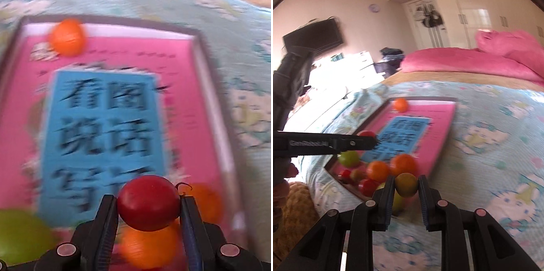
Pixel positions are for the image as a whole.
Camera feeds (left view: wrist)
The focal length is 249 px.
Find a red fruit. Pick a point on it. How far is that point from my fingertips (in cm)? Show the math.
Where the fingertips would meet: at (150, 203), depth ≈ 13.1 cm
Red fruit: at (149, 203), depth ≈ 11.1 cm
Ahead = object depth - fingertip depth = 11.1 - 13.1 = -2.0 cm
Right of the fingertips ≈ -0.1 cm
Down from the fingertips ≈ -0.5 cm
Straight-line distance = sqrt(ahead^2 + right^2 + down^2) = sqrt((-2.0)^2 + (-0.1)^2 + (-0.5)^2) = 2.1 cm
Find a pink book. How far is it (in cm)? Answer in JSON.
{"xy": [100, 113], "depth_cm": 23.1}
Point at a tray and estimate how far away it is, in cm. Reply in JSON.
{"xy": [207, 73], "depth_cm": 27.3}
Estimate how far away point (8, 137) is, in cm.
19.7
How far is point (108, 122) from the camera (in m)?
0.228
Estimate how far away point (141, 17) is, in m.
0.339
